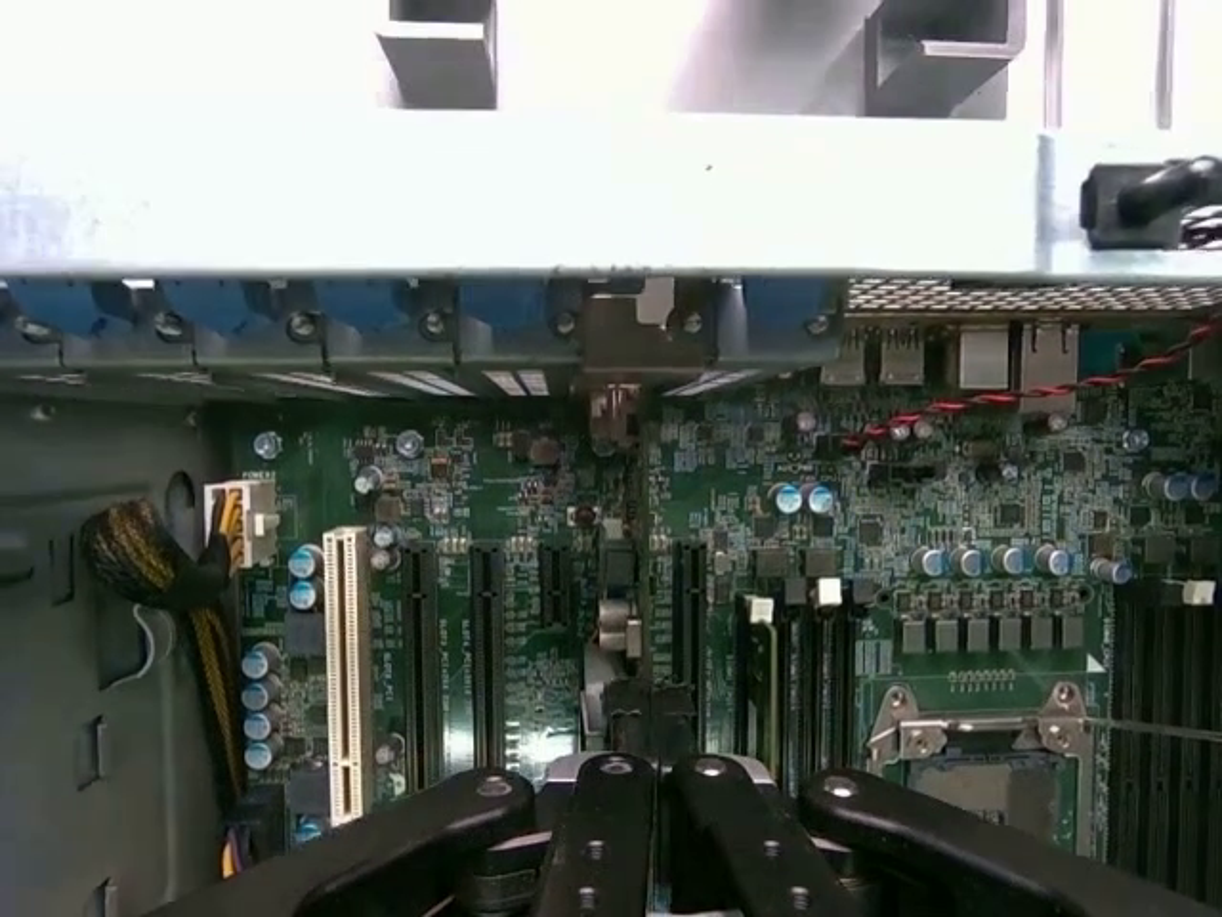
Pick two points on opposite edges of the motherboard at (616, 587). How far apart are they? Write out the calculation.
True span ≈ 29.1 cm
Endpoints: (242, 580), (1204, 599)
Apparent span = √((1204 - 242)² + (599 - 580)²) = 962 px
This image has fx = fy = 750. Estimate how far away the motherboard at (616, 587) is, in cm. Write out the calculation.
Distance = focal length × true span / apparent span = 750 × 29.1 / 962 = 22.7 cm
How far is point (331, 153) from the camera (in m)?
0.076
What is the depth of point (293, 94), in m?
0.237
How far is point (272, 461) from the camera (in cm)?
22.5
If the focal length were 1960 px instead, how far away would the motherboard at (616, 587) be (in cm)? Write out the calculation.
Distance = focal length × true span / apparent span = 1960 × 29.1 / 962 = 59.3 cm
